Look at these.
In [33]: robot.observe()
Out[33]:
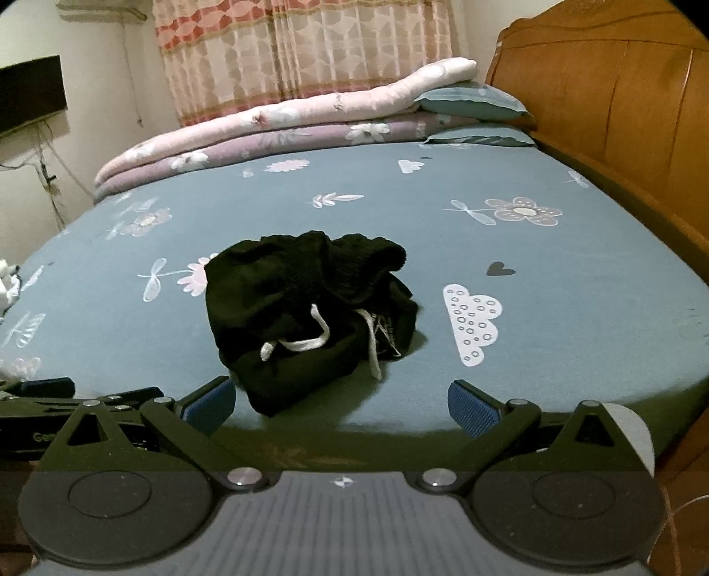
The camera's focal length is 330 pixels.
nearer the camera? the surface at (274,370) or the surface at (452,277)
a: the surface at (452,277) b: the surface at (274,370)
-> b: the surface at (274,370)
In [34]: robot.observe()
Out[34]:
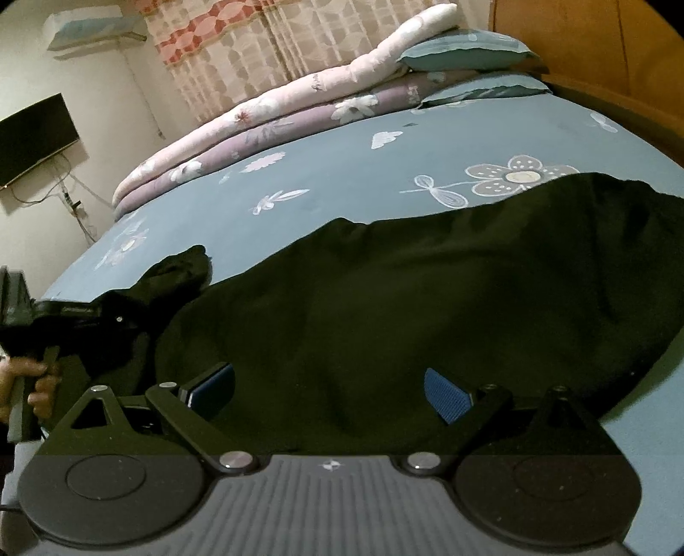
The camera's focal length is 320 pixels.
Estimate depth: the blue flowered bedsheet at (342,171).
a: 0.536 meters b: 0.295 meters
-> a: 0.536 meters
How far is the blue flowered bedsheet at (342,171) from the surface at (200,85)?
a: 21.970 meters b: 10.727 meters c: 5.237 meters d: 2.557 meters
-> d: 2.557 meters
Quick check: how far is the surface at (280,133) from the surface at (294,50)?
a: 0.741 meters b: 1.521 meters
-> b: 1.521 meters
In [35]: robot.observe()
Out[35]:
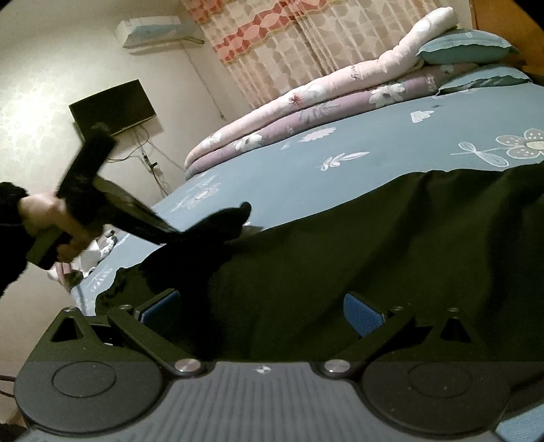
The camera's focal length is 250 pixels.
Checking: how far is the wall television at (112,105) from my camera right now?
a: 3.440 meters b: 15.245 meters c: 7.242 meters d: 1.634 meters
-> d: 1.634 meters
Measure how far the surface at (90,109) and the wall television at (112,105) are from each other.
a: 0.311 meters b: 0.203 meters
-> b: 0.203 meters
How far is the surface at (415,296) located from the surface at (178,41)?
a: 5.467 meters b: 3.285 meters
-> b: 3.285 meters
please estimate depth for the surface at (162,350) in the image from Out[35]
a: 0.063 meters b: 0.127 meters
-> a: 0.063 meters
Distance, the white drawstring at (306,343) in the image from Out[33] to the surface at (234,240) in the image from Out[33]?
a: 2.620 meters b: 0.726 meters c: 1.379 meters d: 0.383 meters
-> d: 0.383 meters
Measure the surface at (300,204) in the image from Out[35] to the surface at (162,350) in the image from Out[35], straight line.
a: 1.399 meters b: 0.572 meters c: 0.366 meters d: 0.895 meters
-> c: 0.366 meters
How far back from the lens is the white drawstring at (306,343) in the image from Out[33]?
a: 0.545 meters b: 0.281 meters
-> b: 0.281 meters
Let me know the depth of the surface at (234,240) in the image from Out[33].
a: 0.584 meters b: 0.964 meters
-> a: 0.584 meters
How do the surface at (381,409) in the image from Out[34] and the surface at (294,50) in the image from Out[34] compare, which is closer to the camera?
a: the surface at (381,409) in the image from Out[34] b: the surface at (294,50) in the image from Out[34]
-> a: the surface at (381,409) in the image from Out[34]
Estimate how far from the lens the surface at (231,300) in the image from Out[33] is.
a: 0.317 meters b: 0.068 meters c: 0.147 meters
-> a: 0.317 meters
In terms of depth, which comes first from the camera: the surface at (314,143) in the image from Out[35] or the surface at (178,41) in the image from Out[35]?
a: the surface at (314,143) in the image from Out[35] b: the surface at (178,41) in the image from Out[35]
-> a: the surface at (314,143) in the image from Out[35]
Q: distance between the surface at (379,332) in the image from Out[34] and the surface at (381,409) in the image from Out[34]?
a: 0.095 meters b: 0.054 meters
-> b: 0.054 meters
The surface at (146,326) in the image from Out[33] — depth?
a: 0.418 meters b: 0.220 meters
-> a: 0.418 meters
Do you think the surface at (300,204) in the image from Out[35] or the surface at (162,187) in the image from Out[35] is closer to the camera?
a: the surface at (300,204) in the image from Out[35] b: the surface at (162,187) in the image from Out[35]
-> a: the surface at (300,204) in the image from Out[35]
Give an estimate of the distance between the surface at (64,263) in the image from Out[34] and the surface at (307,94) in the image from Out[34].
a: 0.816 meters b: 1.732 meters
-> b: 1.732 meters
